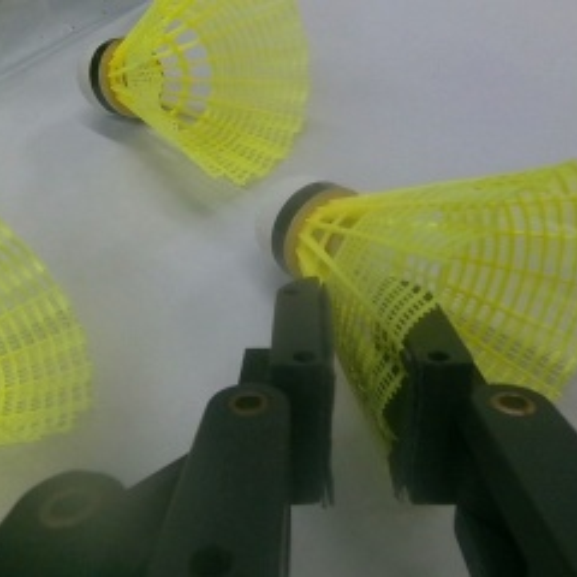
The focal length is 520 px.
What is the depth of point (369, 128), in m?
0.184
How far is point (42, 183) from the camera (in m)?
0.180
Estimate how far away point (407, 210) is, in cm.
8.9
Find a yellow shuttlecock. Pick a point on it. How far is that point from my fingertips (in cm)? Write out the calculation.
Where the fingertips would meet: at (344, 318), depth ≈ 11.2 cm
Yellow shuttlecock: at (203, 73), depth ≈ 18.3 cm
Ahead = object depth − fingertip depth = 18.3 − 11.2 = 7.1 cm
Right of the fingertips ≈ -4.4 cm
Down from the fingertips ≈ -8.2 cm
Straight-line distance = √(ahead² + right² + down²) = √(7.1² + (-4.4)² + (-8.2)²) = 11.7 cm
